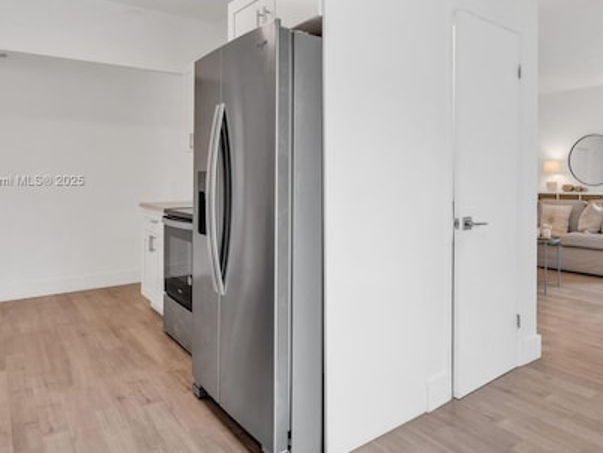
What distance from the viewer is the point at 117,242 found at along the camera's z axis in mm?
5269

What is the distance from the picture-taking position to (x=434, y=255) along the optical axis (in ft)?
7.52

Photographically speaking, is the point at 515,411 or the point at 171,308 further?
the point at 171,308

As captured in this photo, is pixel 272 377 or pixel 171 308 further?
pixel 171 308

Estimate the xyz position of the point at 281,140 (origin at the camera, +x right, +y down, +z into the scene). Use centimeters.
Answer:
(-7, -35, 186)

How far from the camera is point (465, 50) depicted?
230 centimetres

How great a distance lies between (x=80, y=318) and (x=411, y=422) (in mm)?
2976

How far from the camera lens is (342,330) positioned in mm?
2015

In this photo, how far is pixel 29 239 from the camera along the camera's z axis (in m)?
4.86

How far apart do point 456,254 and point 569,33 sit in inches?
136

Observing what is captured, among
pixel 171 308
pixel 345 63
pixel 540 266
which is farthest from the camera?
pixel 540 266

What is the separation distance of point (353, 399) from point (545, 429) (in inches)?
36.5

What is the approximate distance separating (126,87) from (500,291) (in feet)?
14.3

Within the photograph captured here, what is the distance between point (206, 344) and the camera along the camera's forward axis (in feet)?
8.41

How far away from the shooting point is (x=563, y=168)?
7353 millimetres

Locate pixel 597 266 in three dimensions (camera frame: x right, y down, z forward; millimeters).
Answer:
(3453, 474, 4986)

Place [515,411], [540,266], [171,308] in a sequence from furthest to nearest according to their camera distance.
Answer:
[540,266] → [171,308] → [515,411]

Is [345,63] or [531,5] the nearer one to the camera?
[345,63]

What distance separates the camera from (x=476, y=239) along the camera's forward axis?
246cm

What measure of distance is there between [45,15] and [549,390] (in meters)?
4.45

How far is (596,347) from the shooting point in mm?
3009

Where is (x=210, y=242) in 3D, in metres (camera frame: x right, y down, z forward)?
(-0.42, 0.07, 2.35)

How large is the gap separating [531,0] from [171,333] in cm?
335
